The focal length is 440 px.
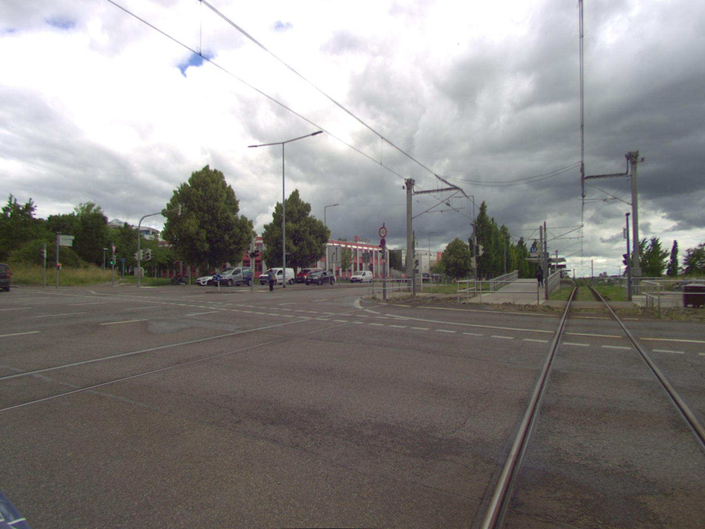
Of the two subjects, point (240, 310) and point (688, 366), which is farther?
point (240, 310)

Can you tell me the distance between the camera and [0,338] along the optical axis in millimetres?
12373

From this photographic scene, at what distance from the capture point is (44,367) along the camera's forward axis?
8228mm

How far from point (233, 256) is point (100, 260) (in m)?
30.7

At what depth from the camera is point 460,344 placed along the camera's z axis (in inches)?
428

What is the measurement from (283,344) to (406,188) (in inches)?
915

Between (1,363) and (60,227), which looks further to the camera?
(60,227)

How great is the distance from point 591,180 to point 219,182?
120 feet

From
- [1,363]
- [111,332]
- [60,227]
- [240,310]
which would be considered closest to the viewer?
[1,363]

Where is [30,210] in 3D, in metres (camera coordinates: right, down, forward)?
(-41.16, -6.61, 53.96)

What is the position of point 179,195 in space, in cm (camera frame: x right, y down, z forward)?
(-1888, -733, 4710)

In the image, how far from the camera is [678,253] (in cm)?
5790

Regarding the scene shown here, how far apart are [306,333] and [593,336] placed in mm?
7855

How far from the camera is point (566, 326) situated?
14437 millimetres

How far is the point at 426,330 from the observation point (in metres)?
13.5

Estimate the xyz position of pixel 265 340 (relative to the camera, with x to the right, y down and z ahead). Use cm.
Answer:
(-234, 197, 1158)

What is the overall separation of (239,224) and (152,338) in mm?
36060

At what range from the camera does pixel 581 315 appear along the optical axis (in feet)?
59.4

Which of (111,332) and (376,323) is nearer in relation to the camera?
(111,332)

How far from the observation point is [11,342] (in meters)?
11.5

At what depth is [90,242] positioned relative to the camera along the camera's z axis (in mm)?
62574

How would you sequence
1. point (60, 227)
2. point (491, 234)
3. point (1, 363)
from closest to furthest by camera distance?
point (1, 363) < point (491, 234) < point (60, 227)

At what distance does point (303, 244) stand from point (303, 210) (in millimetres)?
6264
